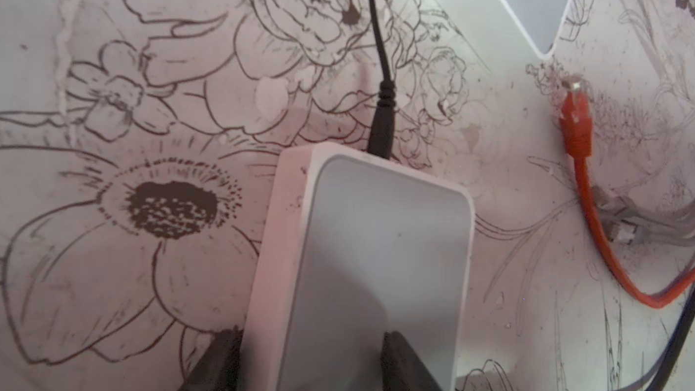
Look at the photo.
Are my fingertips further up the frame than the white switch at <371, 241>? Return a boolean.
False

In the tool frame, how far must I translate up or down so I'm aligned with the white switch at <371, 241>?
Up by 2.8 cm

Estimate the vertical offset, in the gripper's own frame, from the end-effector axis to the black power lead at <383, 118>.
Up by 5.0 cm

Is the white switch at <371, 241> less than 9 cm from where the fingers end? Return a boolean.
True

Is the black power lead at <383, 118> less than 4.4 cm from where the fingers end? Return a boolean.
False

